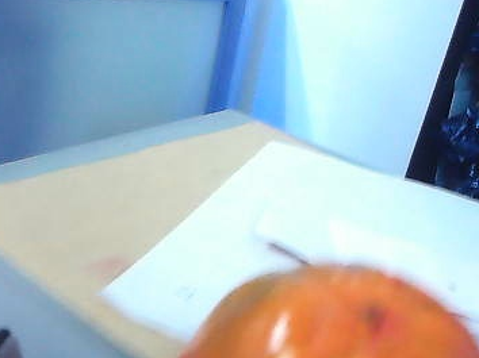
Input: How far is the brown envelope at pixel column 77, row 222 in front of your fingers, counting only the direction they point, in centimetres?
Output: 14
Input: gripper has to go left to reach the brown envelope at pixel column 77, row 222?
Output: yes
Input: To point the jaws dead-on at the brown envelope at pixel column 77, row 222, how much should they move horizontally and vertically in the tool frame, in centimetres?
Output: left by 10, down by 11
